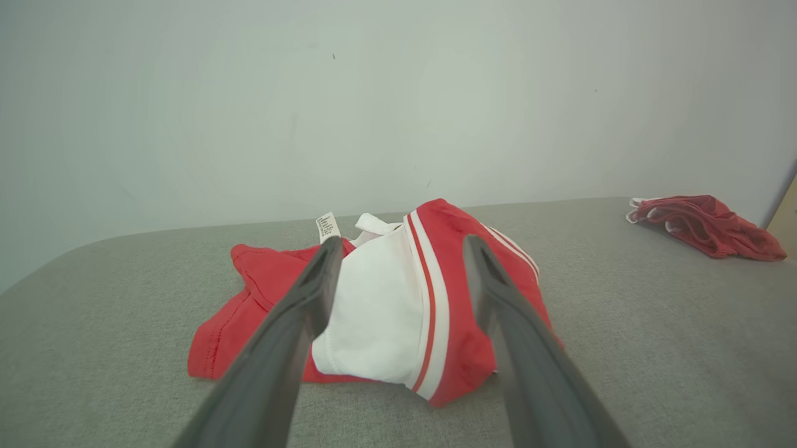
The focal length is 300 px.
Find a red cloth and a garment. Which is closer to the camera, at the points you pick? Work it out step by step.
Red cloth: at (698, 219), depth ≈ 38.6 cm
Garment: at (402, 336), depth ≈ 19.3 cm
Depths: 19.3 < 38.6
Closer to the camera: garment
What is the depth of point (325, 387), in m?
0.216
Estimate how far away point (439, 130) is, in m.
0.617
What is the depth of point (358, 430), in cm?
19.4
